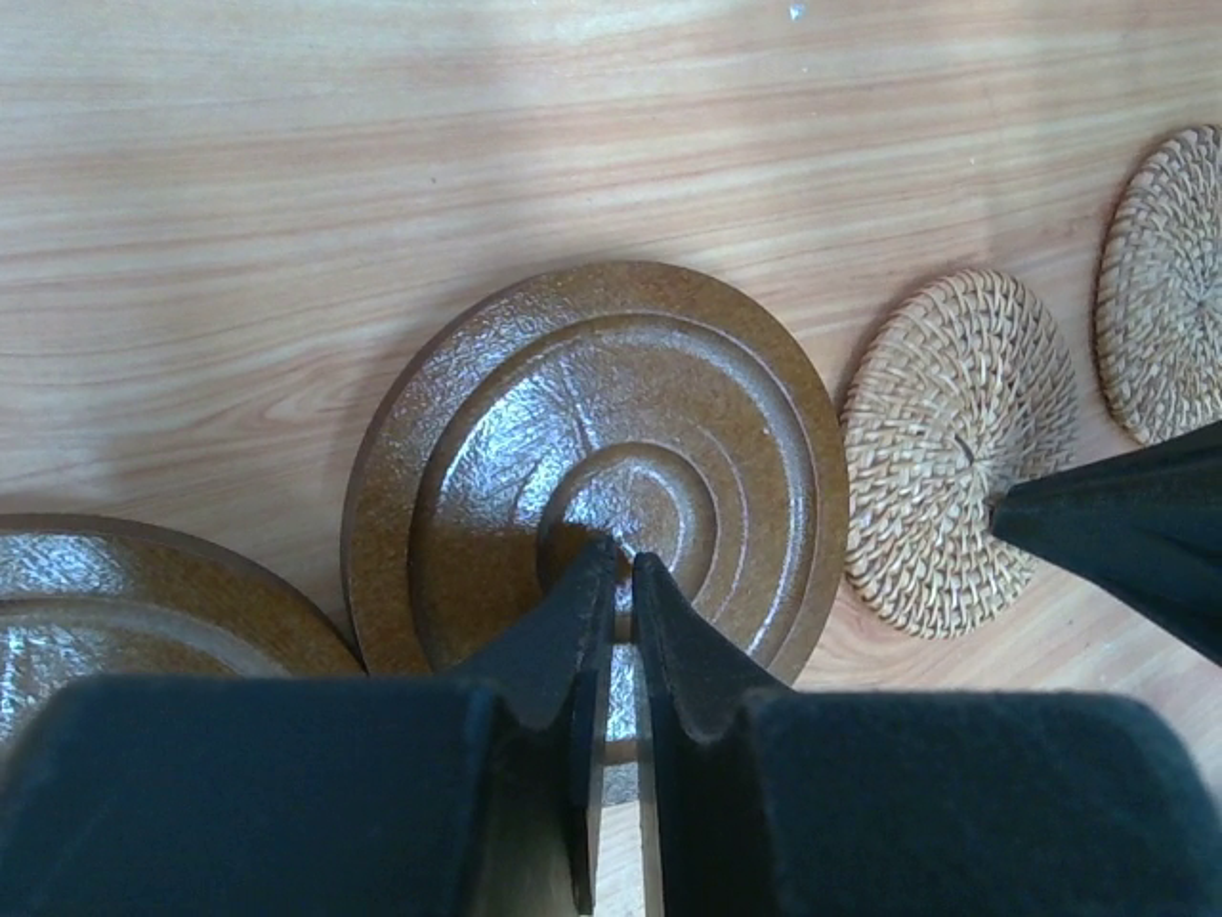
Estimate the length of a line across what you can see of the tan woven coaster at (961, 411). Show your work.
True size ≈ 9.8 cm
Opposite edges: (891, 622), (1011, 277)
Size in pixels = √((1011 - 891)² + (622 - 277)²) = 365 px
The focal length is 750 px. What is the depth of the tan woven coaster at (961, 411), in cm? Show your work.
Distance from the camera = focal length × true size / size in pixels = 750 × 9.8 / 365 = 20.1 cm
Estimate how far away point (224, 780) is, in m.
0.031
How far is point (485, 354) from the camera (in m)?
0.131
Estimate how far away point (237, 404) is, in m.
0.121
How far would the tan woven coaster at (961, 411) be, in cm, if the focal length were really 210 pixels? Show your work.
Distance from the camera = focal length × true size / size in pixels = 210 × 9.8 / 365 = 5.6 cm
